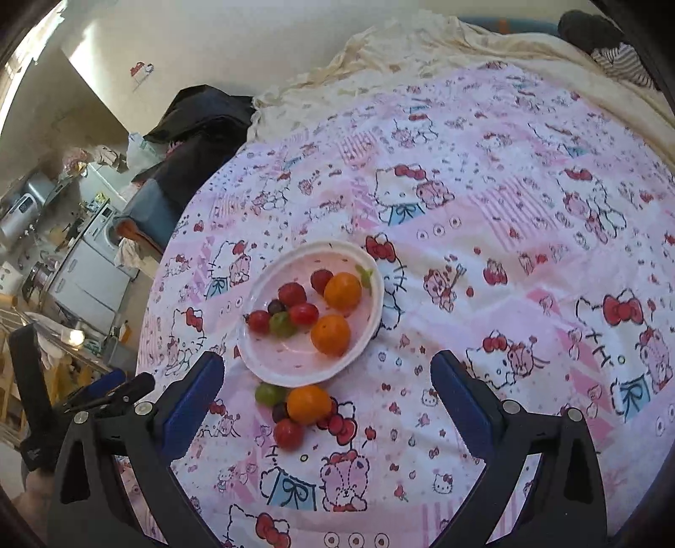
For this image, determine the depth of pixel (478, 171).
about 11.8 inches
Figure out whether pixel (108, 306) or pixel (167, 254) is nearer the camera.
pixel (167, 254)
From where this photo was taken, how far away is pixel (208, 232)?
about 20.6 inches
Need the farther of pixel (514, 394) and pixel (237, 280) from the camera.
pixel (237, 280)
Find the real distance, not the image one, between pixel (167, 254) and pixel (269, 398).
about 16.7 inches
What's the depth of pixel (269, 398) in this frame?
about 10.1 inches
